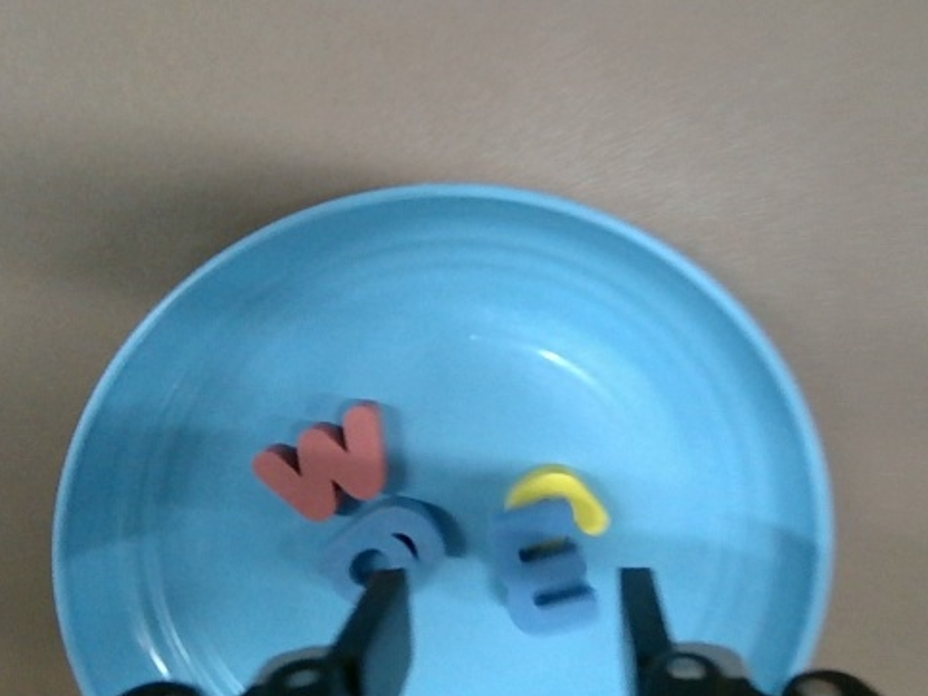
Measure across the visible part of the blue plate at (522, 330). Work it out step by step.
Physical span: about 18.8 cm
Edge pixels: (62, 487), (827, 487)
Span in the image = 827 - 62 = 765 px
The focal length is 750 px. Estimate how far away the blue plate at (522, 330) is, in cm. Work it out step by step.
Distance = focal length * physical span / span in the image = 750 * 18.8 / 765 = 18.4 cm
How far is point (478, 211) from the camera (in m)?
0.18
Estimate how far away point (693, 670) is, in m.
0.11
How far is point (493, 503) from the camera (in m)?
0.21
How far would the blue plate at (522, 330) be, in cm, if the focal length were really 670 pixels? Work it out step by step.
Distance = focal length * physical span / span in the image = 670 * 18.8 / 765 = 16.5 cm
